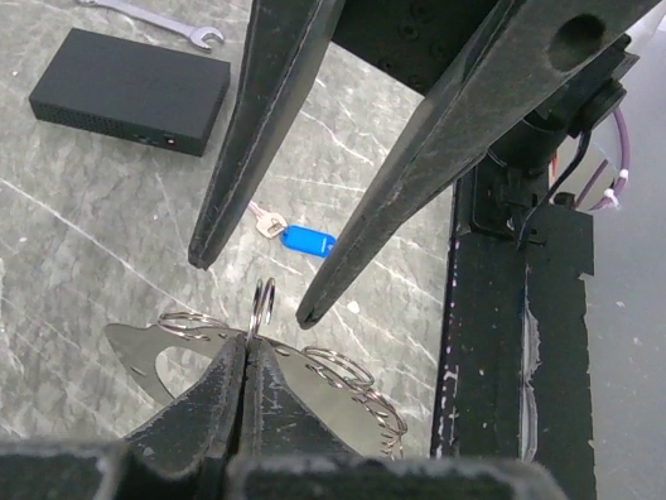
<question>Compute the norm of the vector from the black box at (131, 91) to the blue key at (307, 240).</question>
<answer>Best guess: 0.210 metres.</answer>
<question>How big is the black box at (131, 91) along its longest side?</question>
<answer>That's around 0.163 metres.</answer>
